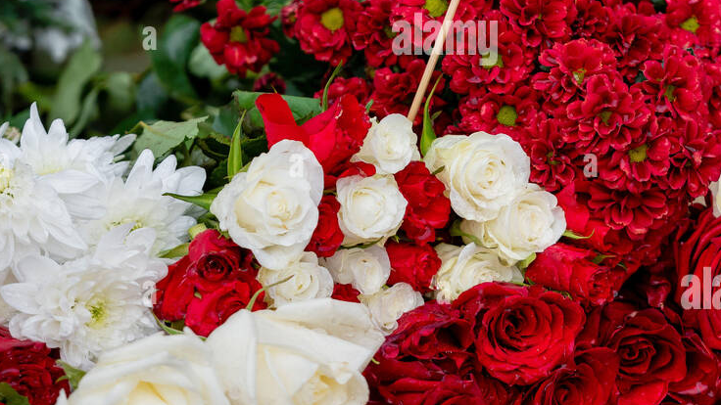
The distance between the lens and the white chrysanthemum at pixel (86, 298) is 512 mm.
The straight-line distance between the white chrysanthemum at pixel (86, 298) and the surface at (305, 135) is 96 mm.
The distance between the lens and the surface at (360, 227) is 521 mm.
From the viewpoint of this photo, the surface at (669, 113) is 537 mm away.
